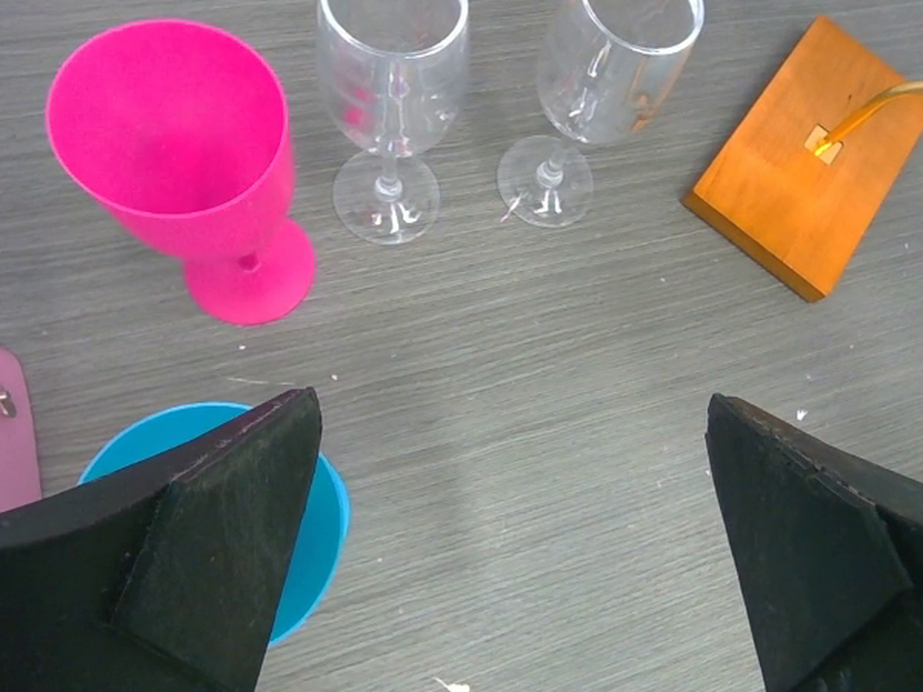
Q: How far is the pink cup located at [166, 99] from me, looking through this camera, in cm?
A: 28.1cm
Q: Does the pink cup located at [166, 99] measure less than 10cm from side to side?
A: Yes
